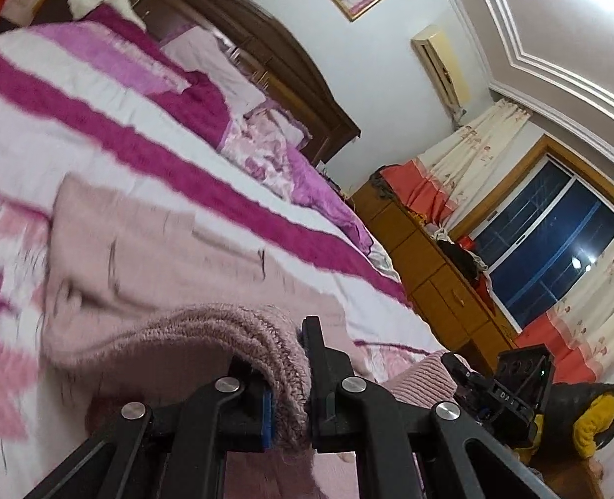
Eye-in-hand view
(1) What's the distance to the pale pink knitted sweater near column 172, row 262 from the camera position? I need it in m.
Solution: approximately 0.34 m
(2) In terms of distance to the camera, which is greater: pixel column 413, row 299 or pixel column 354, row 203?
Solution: pixel column 354, row 203
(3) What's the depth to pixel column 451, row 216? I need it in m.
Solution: approximately 2.38 m
